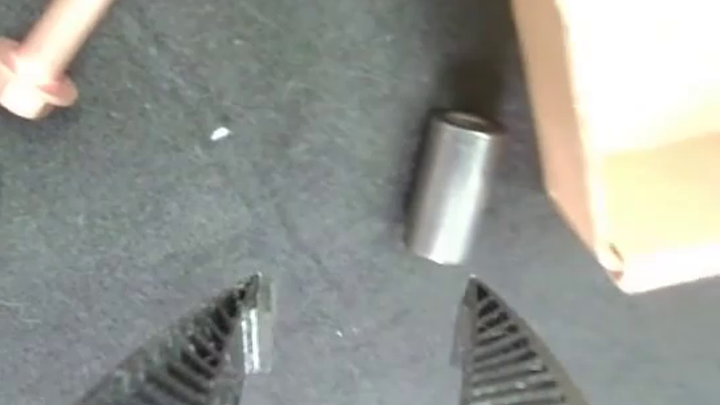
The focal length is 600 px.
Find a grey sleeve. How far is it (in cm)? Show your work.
Location: (453, 189)
Opposite edges: (431, 260), (471, 114)
Size in the image = √((471 − 431)² + (260 − 114)²) = 151 px
True size ≈ 4.1 cm
Depth = focal length × true size / size in the image = 600 × 4.1 / 151 = 16.3 cm
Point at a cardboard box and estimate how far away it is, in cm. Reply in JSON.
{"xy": [614, 52], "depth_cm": 15.0}
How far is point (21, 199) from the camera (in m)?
0.169
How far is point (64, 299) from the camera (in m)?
0.182
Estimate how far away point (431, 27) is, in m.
0.152
